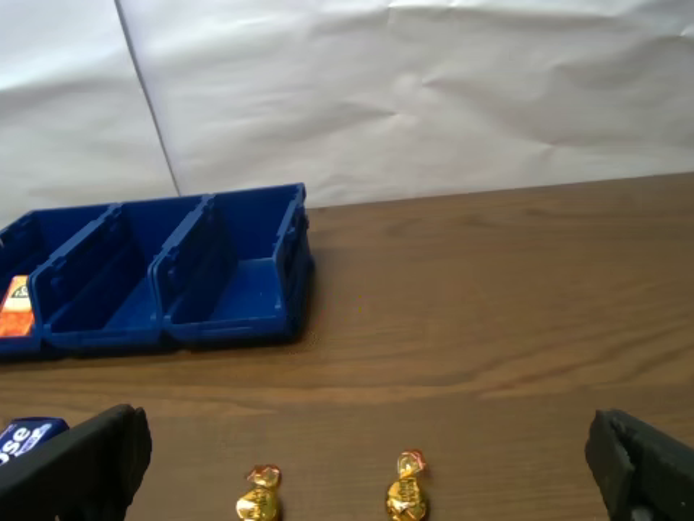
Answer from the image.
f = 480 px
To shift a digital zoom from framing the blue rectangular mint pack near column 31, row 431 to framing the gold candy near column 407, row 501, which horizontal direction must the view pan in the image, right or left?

right

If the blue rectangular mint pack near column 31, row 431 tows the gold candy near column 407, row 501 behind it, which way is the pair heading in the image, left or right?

left

